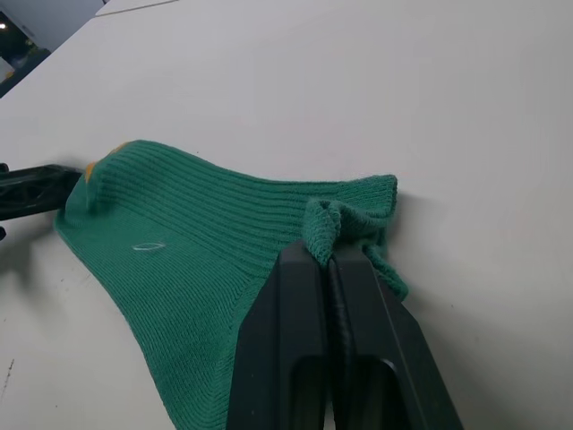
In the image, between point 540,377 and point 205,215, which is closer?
point 540,377

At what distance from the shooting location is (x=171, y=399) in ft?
0.33

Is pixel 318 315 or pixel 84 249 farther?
pixel 84 249

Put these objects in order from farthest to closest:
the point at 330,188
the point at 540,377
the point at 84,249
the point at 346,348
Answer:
1. the point at 84,249
2. the point at 330,188
3. the point at 540,377
4. the point at 346,348

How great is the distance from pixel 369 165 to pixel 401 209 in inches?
1.00

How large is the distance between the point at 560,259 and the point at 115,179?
191 millimetres

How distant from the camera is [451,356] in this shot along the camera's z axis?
9.1 centimetres

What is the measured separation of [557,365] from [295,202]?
0.286 feet

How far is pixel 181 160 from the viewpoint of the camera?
179 mm

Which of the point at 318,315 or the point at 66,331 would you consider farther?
the point at 66,331

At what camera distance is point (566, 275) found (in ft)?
0.30

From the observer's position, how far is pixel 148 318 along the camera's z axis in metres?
0.12

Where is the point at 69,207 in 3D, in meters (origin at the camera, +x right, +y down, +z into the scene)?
(-0.123, -0.004, 0.199)

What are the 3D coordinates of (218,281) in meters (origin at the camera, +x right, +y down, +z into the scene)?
(-0.024, 0.024, 0.126)

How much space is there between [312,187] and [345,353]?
0.07 meters

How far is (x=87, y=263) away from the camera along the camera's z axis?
164 mm

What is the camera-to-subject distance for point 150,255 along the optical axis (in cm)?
15.1

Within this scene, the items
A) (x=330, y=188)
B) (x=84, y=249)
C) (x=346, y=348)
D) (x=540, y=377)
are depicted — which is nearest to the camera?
(x=346, y=348)

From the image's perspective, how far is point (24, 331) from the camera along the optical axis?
7.10 inches

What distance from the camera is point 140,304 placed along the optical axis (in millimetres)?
129

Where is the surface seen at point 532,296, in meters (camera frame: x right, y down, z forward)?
(0.066, 0.022, 0.092)
